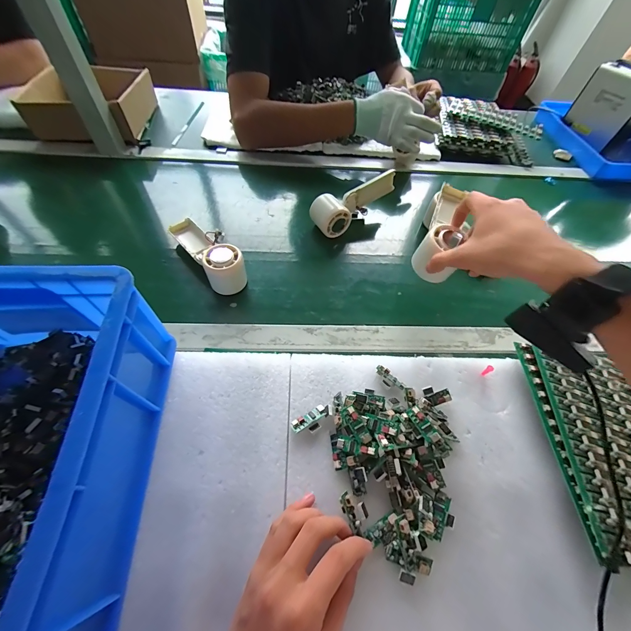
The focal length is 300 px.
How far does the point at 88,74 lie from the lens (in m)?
0.508

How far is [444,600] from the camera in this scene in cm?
25.4

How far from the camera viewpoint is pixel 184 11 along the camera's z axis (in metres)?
1.659

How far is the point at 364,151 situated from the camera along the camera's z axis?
66.9 centimetres

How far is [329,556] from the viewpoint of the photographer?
226mm

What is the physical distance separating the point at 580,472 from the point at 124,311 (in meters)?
0.448

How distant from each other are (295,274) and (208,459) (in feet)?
0.939

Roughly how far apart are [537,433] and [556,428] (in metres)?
0.019

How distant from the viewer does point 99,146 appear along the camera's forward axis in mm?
584

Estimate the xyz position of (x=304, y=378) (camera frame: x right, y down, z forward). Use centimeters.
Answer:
(-1.3, 7.3, 34.3)

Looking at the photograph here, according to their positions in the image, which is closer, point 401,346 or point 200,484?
point 200,484

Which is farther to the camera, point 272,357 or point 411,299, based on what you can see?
point 411,299

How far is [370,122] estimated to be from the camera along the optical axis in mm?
588

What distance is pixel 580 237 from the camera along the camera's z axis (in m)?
1.178

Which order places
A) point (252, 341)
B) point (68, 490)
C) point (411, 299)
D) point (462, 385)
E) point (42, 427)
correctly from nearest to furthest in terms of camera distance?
point (68, 490) < point (42, 427) < point (462, 385) < point (252, 341) < point (411, 299)

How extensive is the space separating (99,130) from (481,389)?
771 mm

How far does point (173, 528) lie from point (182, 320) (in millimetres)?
258

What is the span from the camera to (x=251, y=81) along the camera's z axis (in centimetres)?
60.2

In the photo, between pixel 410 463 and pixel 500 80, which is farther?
pixel 500 80

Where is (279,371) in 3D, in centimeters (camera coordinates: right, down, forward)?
(-4.2, 6.5, 34.5)

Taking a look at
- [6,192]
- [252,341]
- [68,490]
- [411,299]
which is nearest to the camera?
[68,490]

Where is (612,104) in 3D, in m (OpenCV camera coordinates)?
(0.672, -0.477, 0.668)

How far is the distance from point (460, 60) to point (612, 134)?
183.6 centimetres
